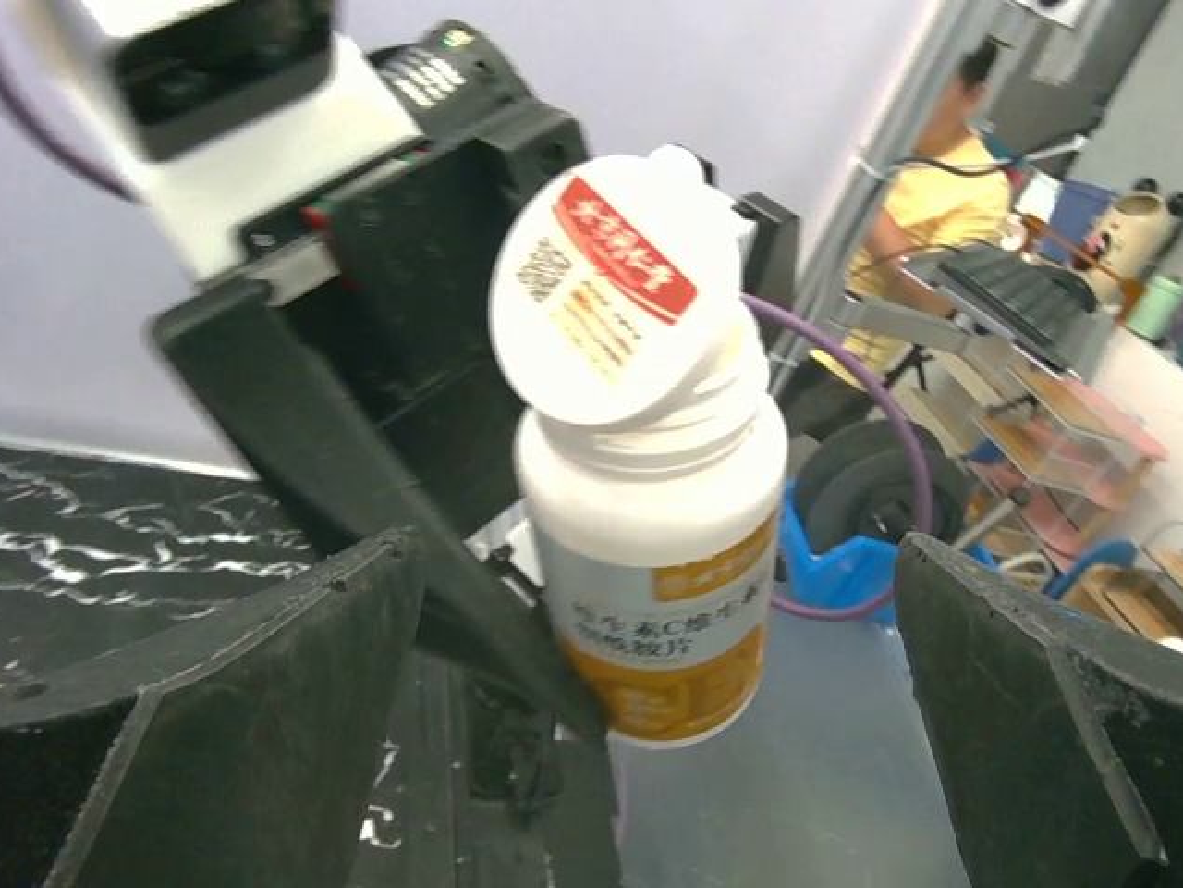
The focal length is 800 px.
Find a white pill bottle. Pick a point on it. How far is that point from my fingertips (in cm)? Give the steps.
Where the fingertips would meet: at (654, 547), depth ≈ 14.9 cm
White pill bottle: at (625, 332), depth ≈ 11.6 cm
Forward = object depth − fingertip depth = 11.6 − 14.9 = -3.3 cm
Right of the fingertips ≈ -0.4 cm
Down from the fingertips ≈ -3.5 cm
Distance = √(forward² + right² + down²) = √((-3.3)² + (-0.4)² + (-3.5)²) = 4.8 cm
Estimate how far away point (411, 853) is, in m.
0.53
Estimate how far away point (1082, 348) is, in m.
0.76
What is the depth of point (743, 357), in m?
0.13
